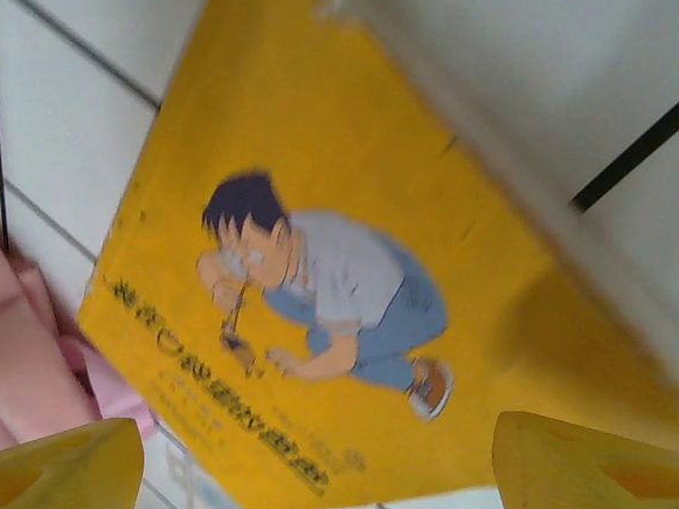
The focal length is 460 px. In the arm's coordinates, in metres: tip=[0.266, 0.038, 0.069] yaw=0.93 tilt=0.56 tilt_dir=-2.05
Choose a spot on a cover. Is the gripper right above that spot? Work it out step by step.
Cover: at (317, 288)
Going straight down, the gripper lands at: (404, 315)
Gap right in the image ≈ -0.028 m
Gap up in the image ≈ -0.001 m
Image right, in the arm's axes = (cos(yaw), sin(yaw)) = (cos(0.93), sin(0.93)) = (0.598, 0.802)
Image up, in the arm's axes = (-sin(yaw), cos(yaw)) = (-0.802, 0.598)
Move = gap right × image right + gap up × image up = -0.028 × (0.598, 0.802) + (-0.001) × (-0.802, 0.598) = (-0.016, -0.023) m
Goal = tip + move = (0.266, 0.038) + (-0.016, -0.023) = (0.250, 0.015) m
Length of the move = √((-0.016)² + (-0.023)²) = 0.028 m
Lined up (within 0.02 m)? 0.028 ≥ 0.02, so no
